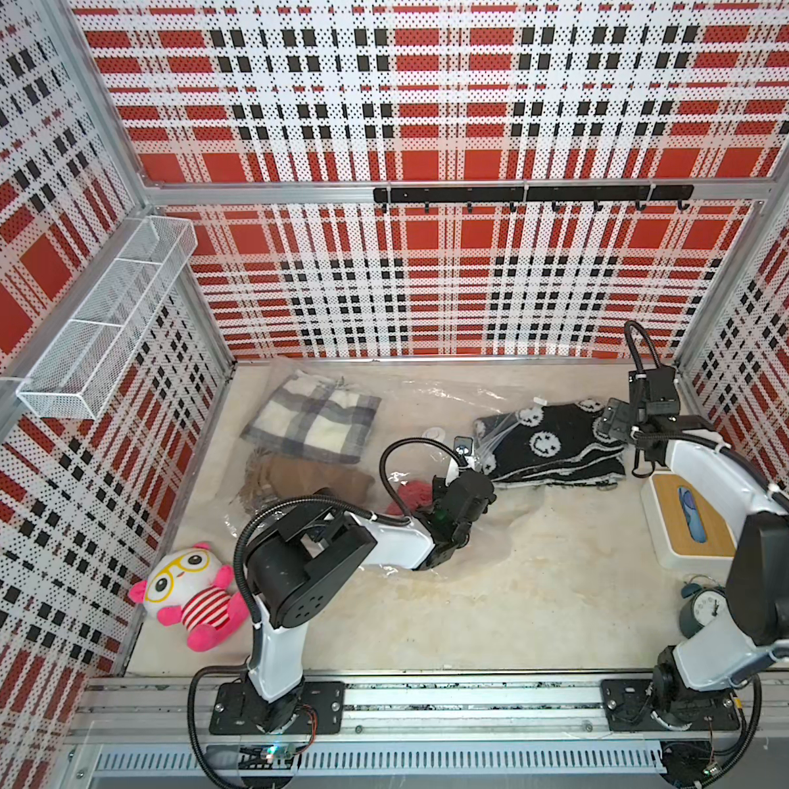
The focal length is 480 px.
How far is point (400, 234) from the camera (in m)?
1.01
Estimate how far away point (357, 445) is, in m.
1.02
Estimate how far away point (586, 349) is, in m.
1.27
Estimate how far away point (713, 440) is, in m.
0.61
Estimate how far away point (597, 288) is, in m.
1.13
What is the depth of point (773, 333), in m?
0.95
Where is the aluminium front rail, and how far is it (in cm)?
(782, 707), 76.5 cm
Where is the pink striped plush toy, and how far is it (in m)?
(188, 588), 0.790 m
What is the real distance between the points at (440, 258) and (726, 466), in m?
0.72
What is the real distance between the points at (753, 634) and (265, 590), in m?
0.50
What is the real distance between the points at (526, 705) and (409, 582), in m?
0.27
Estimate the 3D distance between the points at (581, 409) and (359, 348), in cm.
58.8
